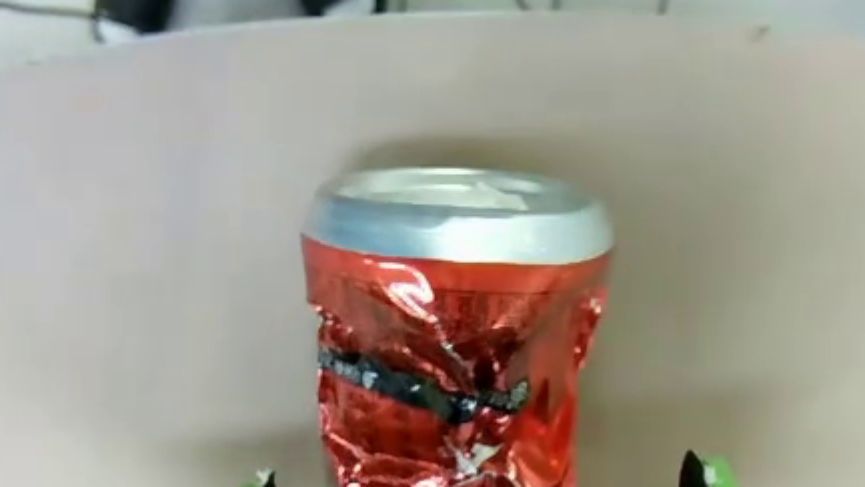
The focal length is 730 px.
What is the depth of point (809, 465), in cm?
16.1
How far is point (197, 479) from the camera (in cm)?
15.7
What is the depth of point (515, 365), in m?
0.113
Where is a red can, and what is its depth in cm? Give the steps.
Pixel: (457, 463)
Edge pixels: (325, 448), (575, 448)
Span in the image = 575 - 325 = 250 px
True span ≈ 4.3 cm
Depth = focal length × true span / span in the image = 730 × 4.3 / 250 = 12.6 cm
